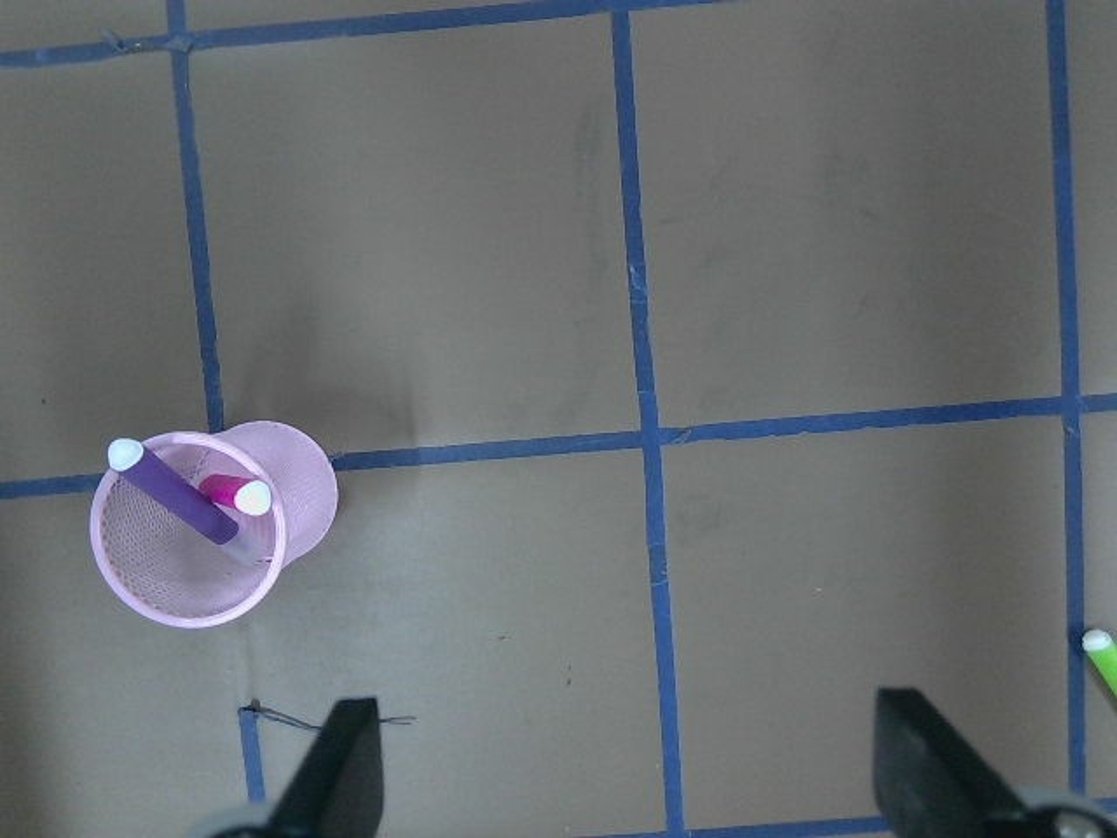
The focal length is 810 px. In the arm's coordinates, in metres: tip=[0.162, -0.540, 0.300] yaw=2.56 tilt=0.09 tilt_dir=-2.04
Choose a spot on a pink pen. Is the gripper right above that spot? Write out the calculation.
Pink pen: pixel (246, 496)
Where the gripper would land: (591, 510)
Error right in the image ~ -0.154 m
Error up in the image ~ 0.023 m
Image right, in the arm's axes = (cos(yaw), sin(yaw)) = (cos(2.56), sin(2.56)) = (-0.836, 0.549)
Image up, in the arm's axes = (-sin(yaw), cos(yaw)) = (-0.549, -0.836)
Move = error right * image right + error up * image up = -0.154 * (-0.836, 0.549) + 0.023 * (-0.549, -0.836) = (0.116, -0.104) m
Target = tip + move = (0.162, -0.540) + (0.116, -0.104) = (0.278, -0.644) m
Distance to move = sqrt(0.116**2 + (-0.104)**2) = 0.156 m
Lined up (within 0.02 m)? 0.156 >= 0.02, so no
